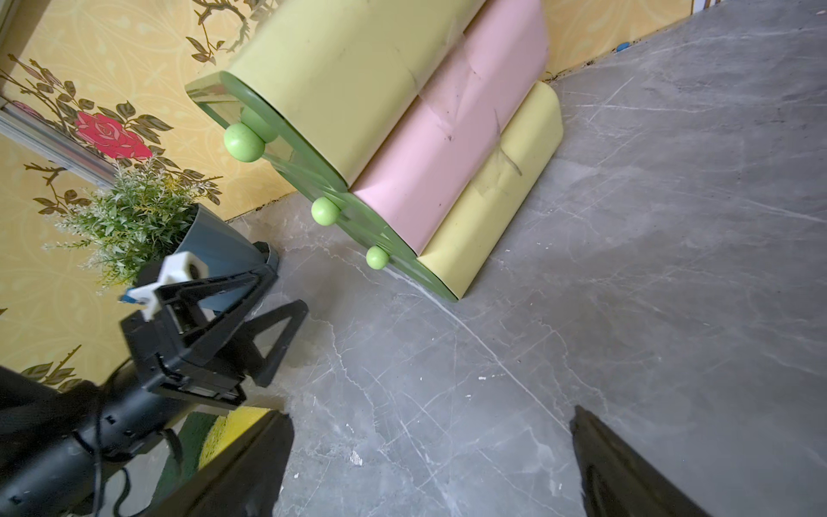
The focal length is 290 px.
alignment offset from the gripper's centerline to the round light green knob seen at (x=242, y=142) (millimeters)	left: 123, up: 67
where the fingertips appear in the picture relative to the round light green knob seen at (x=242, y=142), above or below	below
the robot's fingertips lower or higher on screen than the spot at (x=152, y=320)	lower
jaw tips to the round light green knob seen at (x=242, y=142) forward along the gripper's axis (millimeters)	144
